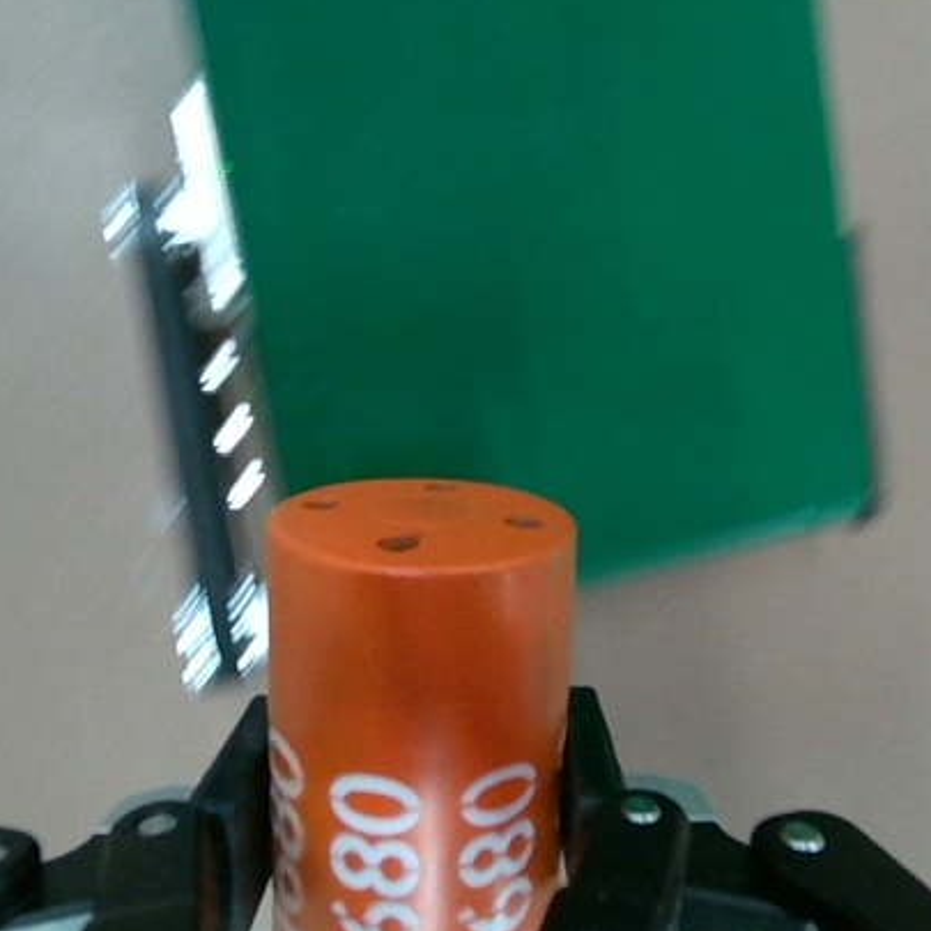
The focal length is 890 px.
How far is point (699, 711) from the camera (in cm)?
31.0
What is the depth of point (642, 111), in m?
0.21
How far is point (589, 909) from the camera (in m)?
0.09
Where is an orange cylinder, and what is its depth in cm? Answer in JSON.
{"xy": [419, 591], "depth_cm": 10.7}
